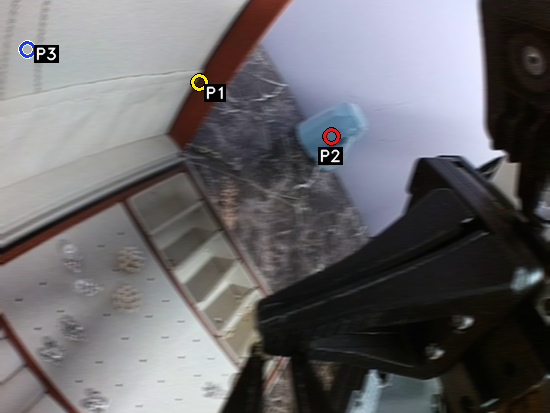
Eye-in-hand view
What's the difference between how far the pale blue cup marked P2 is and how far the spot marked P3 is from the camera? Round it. 45 centimetres
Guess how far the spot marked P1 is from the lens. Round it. 18 centimetres
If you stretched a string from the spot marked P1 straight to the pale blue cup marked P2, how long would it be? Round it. 37 centimetres
